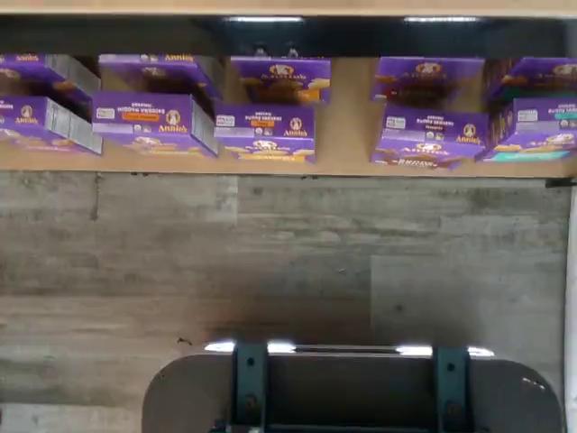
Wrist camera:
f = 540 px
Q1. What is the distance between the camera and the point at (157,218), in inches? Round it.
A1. 40

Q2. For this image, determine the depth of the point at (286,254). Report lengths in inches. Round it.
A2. 39

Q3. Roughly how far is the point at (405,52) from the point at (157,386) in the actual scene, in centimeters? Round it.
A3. 51

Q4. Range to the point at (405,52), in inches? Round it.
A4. 13

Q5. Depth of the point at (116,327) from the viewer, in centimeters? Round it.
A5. 101

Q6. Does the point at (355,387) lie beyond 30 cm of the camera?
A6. yes

